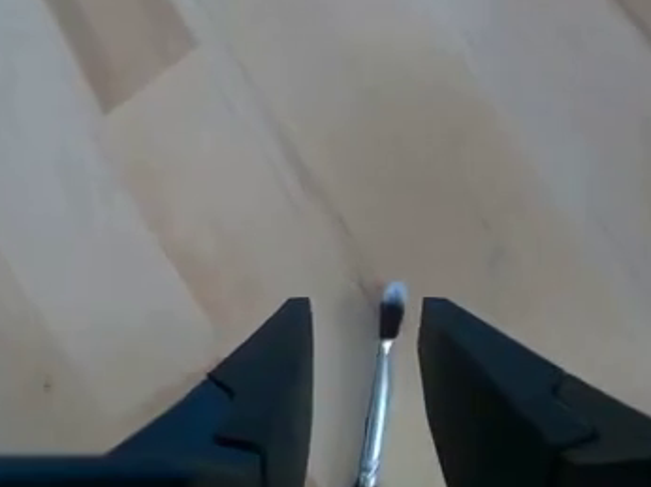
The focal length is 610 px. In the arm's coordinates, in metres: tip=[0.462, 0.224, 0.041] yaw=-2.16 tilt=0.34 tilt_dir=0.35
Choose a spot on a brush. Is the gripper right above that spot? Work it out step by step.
Brush: at (394, 298)
Spot straight below the gripper: (406, 265)
Gap right in the image ≈ -0.002 m
Gap up in the image ≈ -0.009 m
Image right, in the arm's axes = (cos(yaw), sin(yaw)) = (cos(-2.16), sin(-2.16)) = (-0.556, -0.831)
Image up, in the arm's axes = (-sin(yaw), cos(yaw)) = (0.831, -0.556)
Move = gap right × image right + gap up × image up = -0.002 × (-0.556, -0.831) + (-0.009) × (0.831, -0.556) = (-0.006, 0.007) m
Goal = tip + move = (0.462, 0.224) + (-0.006, 0.007) = (0.456, 0.231) m
Distance to move = √((-0.006)² + 0.007²) = 0.009 m
Lined up (within 0.02 m)? 0.009 < 0.02, so yes
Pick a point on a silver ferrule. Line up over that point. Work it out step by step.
Silver ferrule: at (382, 384)
Spot straight below the gripper: (406, 265)
Gap right in the image ≈ -0.006 m
Gap up in the image ≈ -0.031 m
Image right, in the arm's axes = (cos(yaw), sin(yaw)) = (cos(-2.16), sin(-2.16)) = (-0.556, -0.831)
Image up, in the arm's axes = (-sin(yaw), cos(yaw)) = (0.831, -0.556)
Move = gap right × image right + gap up × image up = -0.006 × (-0.556, -0.831) + (-0.031) × (0.831, -0.556) = (-0.022, 0.022) m
Goal = tip + move = (0.462, 0.224) + (-0.022, 0.022) = (0.440, 0.246) m
Distance to move = √((-0.022)² + 0.022²) = 0.031 m
Already lined up (within 0.02 m)? 0.031 ≥ 0.02, so no
